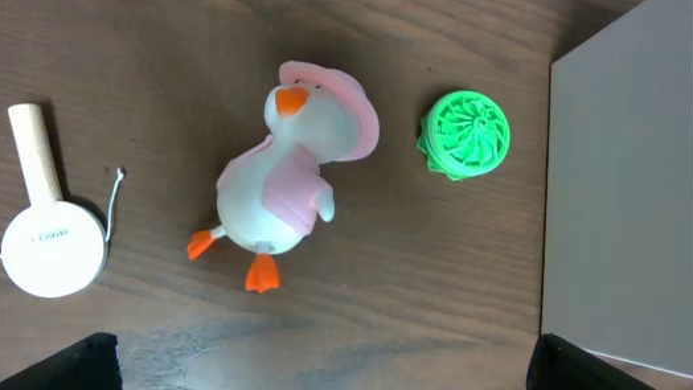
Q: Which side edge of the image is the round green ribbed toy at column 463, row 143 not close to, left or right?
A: left
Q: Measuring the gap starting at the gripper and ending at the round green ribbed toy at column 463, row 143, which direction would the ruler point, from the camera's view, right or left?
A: right
